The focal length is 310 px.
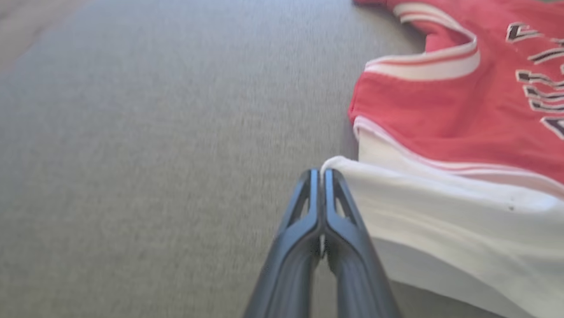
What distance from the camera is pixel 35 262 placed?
149 mm

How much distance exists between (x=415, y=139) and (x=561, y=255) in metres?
0.09

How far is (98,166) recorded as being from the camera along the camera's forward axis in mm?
175

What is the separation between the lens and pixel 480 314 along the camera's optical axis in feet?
0.46

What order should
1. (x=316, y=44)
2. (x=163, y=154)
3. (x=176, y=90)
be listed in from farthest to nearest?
(x=316, y=44) > (x=176, y=90) > (x=163, y=154)

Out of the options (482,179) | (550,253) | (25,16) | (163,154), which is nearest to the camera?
(550,253)

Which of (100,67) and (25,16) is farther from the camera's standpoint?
(25,16)

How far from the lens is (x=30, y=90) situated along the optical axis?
0.22 metres

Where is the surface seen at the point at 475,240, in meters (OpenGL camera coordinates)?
(0.085, -0.036, -0.132)

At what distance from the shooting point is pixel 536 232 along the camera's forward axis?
13.0 centimetres

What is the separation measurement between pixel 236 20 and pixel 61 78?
13.7cm

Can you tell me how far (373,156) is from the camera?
0.16m

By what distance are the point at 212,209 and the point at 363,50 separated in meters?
0.17

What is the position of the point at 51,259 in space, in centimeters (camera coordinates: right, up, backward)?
(-10.1, -4.4, -15.0)

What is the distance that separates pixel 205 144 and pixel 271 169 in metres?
0.04

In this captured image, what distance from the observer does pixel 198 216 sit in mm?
160

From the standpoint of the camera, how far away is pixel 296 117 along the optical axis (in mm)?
196

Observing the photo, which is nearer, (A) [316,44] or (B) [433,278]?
(B) [433,278]

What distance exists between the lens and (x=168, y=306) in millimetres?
141

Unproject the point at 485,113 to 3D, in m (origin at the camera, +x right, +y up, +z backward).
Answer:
(0.135, 0.029, -0.192)

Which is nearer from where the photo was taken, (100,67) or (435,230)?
(435,230)

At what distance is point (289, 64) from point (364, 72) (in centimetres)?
5.7

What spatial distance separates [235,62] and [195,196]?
11.1 cm
